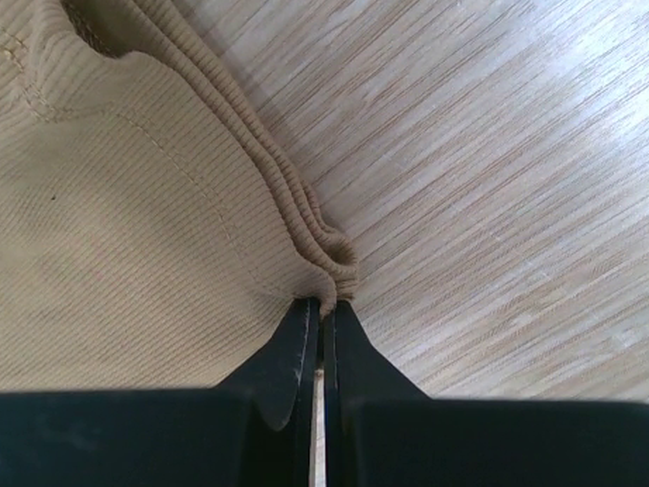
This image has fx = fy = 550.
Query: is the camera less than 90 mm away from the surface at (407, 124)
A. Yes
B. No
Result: B
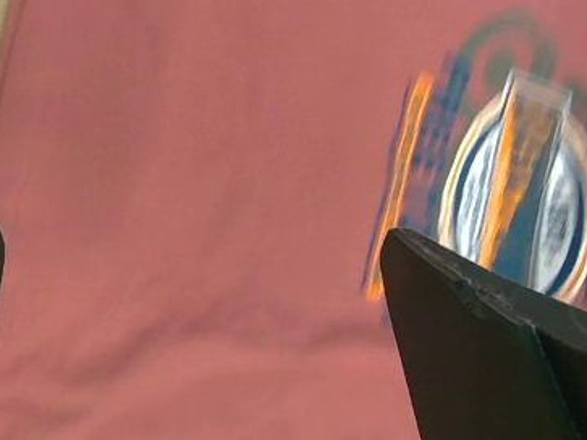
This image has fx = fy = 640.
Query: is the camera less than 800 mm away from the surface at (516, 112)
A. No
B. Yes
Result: B
